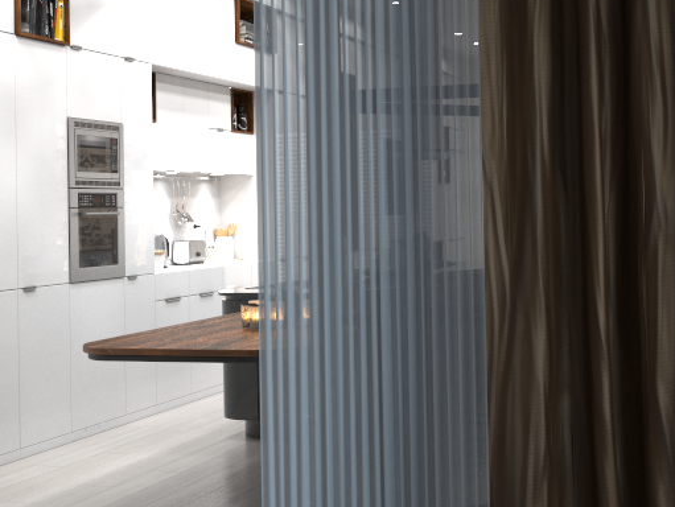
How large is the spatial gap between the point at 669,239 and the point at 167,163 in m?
6.91

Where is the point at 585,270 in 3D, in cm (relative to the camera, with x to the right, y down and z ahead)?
(46, 3, 216)

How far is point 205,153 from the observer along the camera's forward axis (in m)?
9.29

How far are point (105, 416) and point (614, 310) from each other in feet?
19.2

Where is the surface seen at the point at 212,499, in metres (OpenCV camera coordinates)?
(-0.58, 1.16, 5.70)

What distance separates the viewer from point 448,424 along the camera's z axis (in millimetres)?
2352

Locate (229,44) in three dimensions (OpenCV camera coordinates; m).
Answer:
(-0.84, -1.64, 9.20)

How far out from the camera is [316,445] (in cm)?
246

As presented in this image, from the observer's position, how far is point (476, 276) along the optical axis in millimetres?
2325

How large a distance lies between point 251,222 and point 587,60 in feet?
26.6

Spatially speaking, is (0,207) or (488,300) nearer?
(488,300)

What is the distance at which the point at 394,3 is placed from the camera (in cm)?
237

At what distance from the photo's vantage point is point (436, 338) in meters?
2.35

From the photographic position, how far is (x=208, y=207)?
10012 mm

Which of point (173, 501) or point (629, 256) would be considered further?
point (173, 501)

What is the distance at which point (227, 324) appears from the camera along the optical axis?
603 cm

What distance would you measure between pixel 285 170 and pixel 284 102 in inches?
5.7

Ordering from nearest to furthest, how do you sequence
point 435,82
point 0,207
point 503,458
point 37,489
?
point 503,458 → point 435,82 → point 37,489 → point 0,207

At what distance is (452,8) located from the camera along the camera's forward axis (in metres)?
2.32

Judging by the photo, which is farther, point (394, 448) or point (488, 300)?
point (394, 448)

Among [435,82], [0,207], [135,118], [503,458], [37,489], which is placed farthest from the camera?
[135,118]

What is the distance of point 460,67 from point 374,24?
0.21 metres

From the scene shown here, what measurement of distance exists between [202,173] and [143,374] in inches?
84.9
